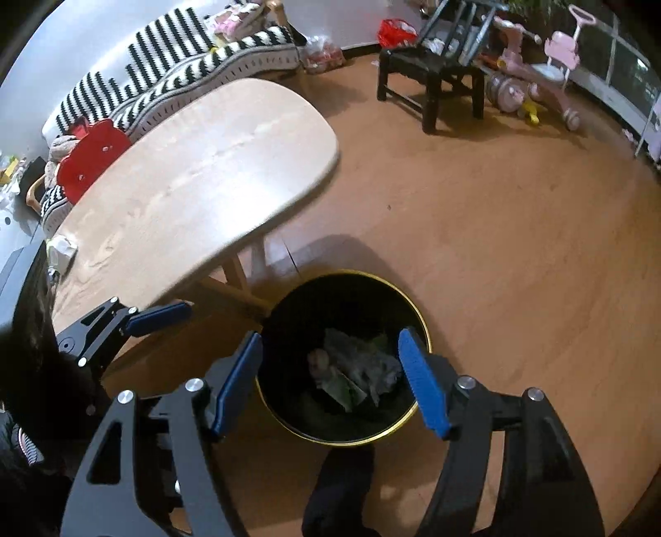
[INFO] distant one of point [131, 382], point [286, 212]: point [131, 382]
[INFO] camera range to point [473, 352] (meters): 0.507
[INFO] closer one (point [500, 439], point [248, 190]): point [248, 190]
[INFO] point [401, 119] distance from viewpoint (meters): 0.943
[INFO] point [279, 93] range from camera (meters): 0.326
